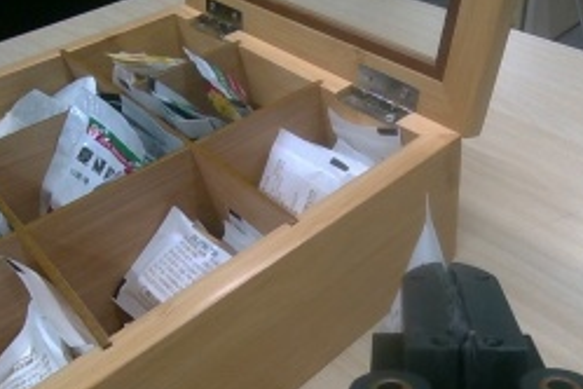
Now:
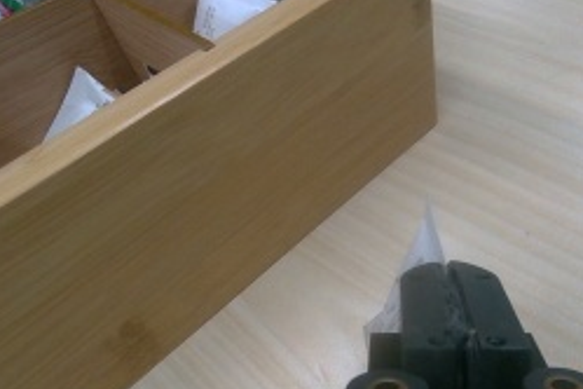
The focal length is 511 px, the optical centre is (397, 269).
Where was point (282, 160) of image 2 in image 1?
[334, 298]
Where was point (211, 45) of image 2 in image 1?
[295, 220]
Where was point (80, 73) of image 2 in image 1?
[175, 211]
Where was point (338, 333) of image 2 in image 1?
out of view
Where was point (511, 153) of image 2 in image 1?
[515, 289]
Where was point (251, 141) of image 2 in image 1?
[315, 288]
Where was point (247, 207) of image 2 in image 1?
[303, 335]
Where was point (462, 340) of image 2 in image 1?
on the gripper
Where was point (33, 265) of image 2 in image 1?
out of view
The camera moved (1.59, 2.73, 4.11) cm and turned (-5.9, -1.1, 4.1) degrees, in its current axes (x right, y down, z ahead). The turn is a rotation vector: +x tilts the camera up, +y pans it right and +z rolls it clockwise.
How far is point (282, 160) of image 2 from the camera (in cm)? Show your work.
Match in image 1: (334, 298)
Lens distortion: small
With the camera's turn undone = (334, 298) rotated by (5.9, 1.1, -4.1) degrees = (344, 249)
Parallax in y = 249 - 160 = 89 px
Pixels from centre = 249 - 269 = -20 px
Depth = (focal length × move down - pixels from centre × move ahead) / parallax = (511 × 2.73 - (-20) × 4.11) / 89 = (1395.03 - (-82.2)) / 89 = 1477.23 / 89 = 16.6 cm
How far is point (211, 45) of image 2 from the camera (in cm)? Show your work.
Match in image 1: (295, 220)
Lens distortion: small
With the camera's turn undone = (295, 220) rotated by (5.9, 1.1, -4.1) degrees = (299, 174)
Parallax in y = 174 - 45 = 129 px
Pixels from centre = 174 - 269 = -95 px
Depth = (focal length × move down - pixels from centre × move ahead) / parallax = (511 × 2.73 - (-95) × 4.11) / 129 = (1395.03 - (-390.45)) / 129 = 1785.48 / 129 = 13.8 cm
